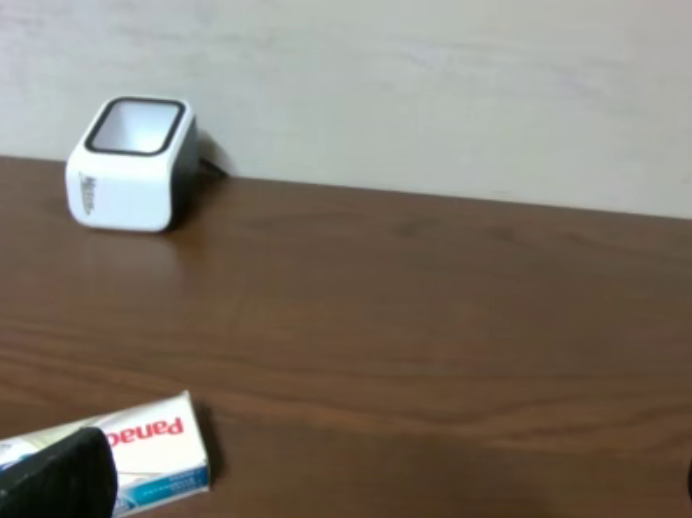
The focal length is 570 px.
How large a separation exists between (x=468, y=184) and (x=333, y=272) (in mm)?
209

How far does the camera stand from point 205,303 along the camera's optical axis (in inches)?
16.24

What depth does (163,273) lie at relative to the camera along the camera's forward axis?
44.5 centimetres

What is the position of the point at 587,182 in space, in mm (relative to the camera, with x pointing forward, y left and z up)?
(570, -251, 79)

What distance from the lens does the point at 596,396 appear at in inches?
13.30

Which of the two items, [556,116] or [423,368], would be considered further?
[556,116]

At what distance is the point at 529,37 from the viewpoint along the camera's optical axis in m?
0.514

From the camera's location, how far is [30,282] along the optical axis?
0.428 metres

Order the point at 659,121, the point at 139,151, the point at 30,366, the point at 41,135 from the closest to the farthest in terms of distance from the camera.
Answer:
the point at 30,366
the point at 139,151
the point at 659,121
the point at 41,135

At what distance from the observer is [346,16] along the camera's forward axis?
52.8cm

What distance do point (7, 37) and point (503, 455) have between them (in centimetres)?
59.1

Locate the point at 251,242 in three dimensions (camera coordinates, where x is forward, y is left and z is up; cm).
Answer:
(49.1, 7.8, 1.4)

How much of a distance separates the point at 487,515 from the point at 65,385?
0.245m

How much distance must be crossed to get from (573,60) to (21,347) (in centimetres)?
50.2

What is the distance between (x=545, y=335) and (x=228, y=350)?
21.7cm

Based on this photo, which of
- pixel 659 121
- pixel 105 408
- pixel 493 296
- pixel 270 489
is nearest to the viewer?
pixel 270 489

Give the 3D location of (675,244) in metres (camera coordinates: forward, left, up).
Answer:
(0.518, -0.316, 0.014)

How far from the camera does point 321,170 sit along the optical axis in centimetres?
60.0

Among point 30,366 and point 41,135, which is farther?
point 41,135

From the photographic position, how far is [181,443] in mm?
271

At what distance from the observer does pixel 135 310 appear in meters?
0.404

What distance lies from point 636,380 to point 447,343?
0.125 meters

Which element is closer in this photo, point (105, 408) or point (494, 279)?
point (105, 408)
